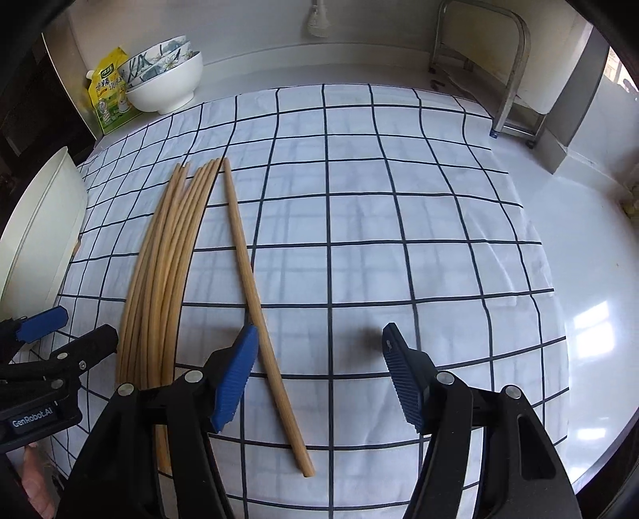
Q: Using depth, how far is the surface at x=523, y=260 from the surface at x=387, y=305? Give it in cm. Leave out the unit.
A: 11.2
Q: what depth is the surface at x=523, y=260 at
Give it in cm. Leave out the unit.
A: 13.2
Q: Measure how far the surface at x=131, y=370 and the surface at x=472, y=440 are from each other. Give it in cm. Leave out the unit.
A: 20.9
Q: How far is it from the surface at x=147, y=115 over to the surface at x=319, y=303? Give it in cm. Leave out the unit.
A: 46.5
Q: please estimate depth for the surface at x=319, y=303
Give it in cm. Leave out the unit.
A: 13.3
